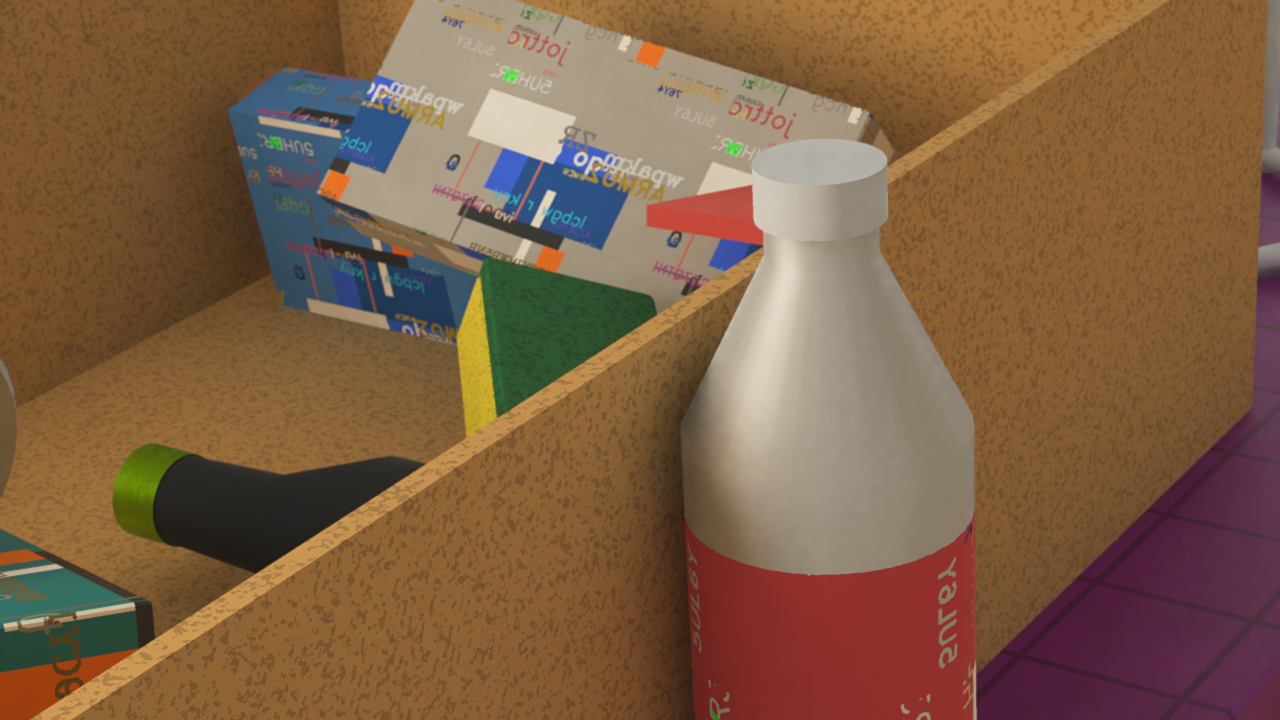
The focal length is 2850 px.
Tell me the distance between the camera and the bottle @ column 828, row 473. [inches] A rough figure will do. Reply in plain English.
Somewhere near 25 in.
How much extra distance from the camera does point column 1171, row 233 have compared with point column 558, row 670 in inches? A rough figure will do. Reply in plain English.
About 10 in.
Depth to the box @ column 561, row 146, please. [inches] A rough figure will do. Reply in plain English.
Close to 37 in.
